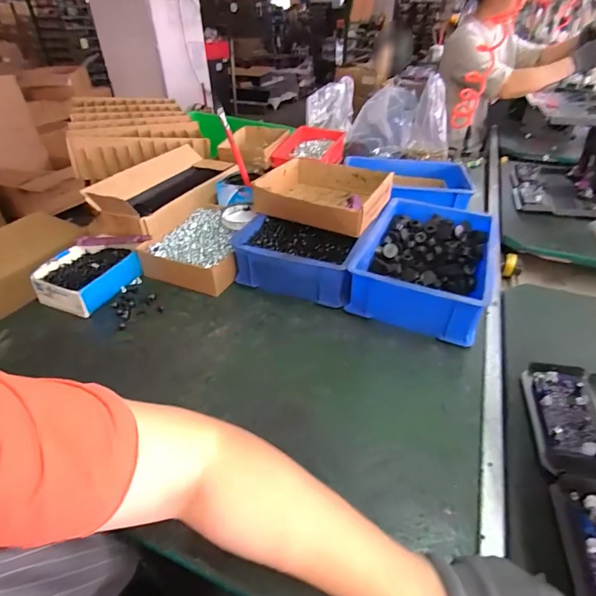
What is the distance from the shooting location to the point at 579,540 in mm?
313

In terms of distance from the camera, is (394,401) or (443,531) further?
(394,401)

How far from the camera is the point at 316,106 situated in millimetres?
1128

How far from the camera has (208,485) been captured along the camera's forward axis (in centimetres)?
26.3

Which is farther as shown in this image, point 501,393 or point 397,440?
point 501,393

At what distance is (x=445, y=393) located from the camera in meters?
0.465

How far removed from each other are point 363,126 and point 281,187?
17.46 inches

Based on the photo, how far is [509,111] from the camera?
144.4 centimetres

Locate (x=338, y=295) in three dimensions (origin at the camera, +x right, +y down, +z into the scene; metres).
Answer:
(0.063, -0.003, 0.575)

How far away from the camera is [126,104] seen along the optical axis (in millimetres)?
1148

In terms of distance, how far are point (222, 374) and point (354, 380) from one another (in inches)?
6.88

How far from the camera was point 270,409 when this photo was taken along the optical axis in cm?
44.9

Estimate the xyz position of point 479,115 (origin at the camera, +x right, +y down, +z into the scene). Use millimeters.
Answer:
(713, -717, 1437)

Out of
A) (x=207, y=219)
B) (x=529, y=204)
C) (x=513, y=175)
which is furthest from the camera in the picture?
(x=513, y=175)

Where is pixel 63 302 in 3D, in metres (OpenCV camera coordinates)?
(-0.360, 0.007, 0.572)

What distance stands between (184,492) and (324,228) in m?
0.477

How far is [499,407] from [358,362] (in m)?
0.180

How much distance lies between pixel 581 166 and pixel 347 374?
3.134 ft

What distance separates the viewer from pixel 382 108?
40.60 inches

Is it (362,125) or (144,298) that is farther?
(362,125)

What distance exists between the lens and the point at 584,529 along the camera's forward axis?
0.314 m

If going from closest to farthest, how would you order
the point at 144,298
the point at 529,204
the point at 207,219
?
the point at 144,298, the point at 207,219, the point at 529,204

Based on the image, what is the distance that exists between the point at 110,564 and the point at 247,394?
20.6cm
